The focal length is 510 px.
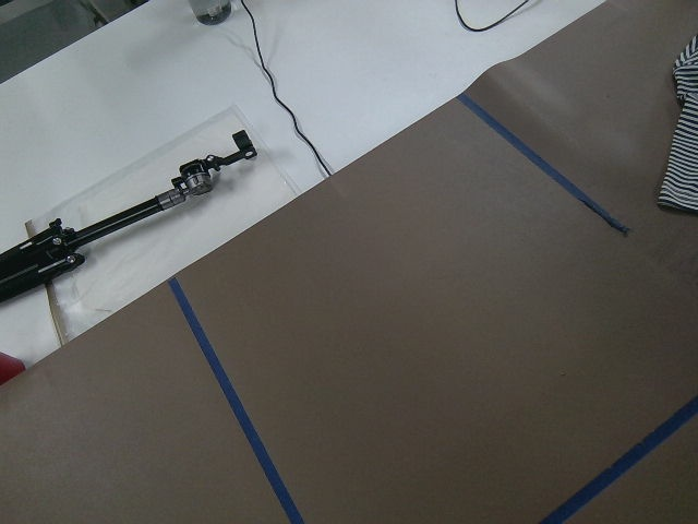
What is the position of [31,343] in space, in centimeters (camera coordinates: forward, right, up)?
(67.8, -42.7, -10.5)

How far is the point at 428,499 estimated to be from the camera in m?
0.419

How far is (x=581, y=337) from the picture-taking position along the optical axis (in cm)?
45.8

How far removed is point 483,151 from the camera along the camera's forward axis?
573 mm

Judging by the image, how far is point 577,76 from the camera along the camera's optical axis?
599 millimetres

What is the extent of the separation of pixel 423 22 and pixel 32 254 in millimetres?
702

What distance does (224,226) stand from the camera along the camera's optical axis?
0.716m

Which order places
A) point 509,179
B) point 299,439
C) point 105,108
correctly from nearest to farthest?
point 299,439 → point 509,179 → point 105,108

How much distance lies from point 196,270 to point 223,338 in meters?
0.092

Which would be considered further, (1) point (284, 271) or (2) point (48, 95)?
(2) point (48, 95)

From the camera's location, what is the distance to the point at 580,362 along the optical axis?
17.66 inches

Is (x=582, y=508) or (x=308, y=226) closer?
(x=582, y=508)

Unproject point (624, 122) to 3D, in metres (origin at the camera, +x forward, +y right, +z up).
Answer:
(0.558, 0.303, 0.157)

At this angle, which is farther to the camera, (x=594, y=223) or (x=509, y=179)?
(x=509, y=179)

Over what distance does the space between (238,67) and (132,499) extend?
0.689 meters

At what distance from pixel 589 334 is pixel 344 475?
252 millimetres

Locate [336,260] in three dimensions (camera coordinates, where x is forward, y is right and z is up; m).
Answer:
(0.540, -0.014, 0.005)

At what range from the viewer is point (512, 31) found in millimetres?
804

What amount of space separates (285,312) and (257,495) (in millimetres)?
172

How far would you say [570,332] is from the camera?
1.518ft

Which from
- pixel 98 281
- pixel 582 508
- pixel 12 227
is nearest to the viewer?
pixel 582 508

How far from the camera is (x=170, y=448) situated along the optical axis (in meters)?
0.477

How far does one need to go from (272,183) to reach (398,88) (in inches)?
9.77
